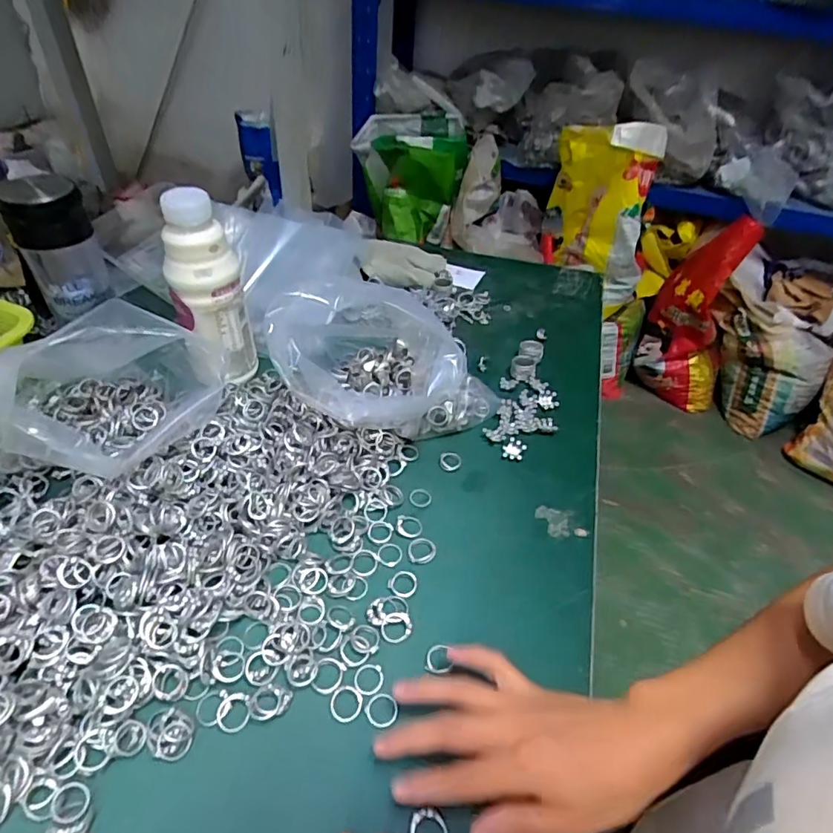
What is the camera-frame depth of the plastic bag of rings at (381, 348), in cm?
50.3
